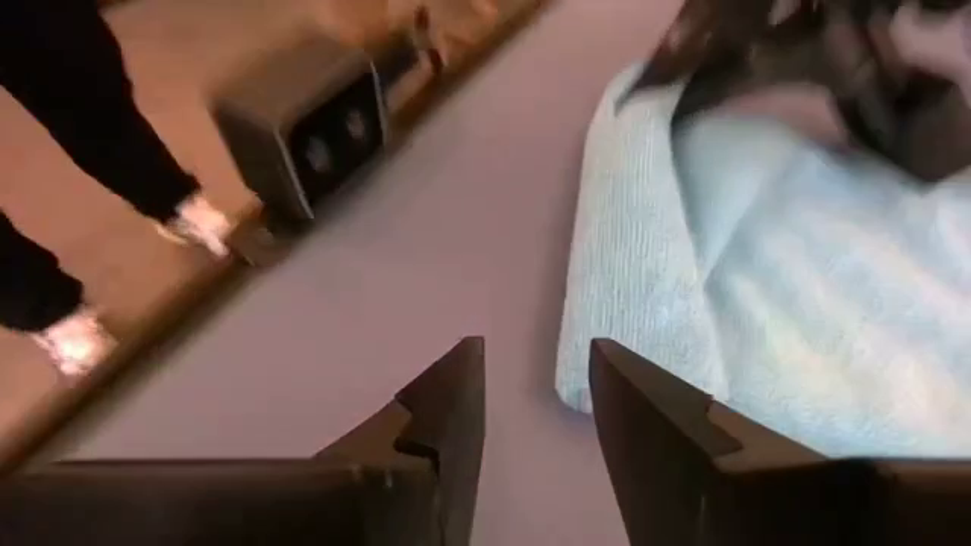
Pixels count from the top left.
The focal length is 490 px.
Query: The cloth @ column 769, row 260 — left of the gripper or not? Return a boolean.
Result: False
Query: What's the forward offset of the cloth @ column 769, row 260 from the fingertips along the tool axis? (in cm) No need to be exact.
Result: 11
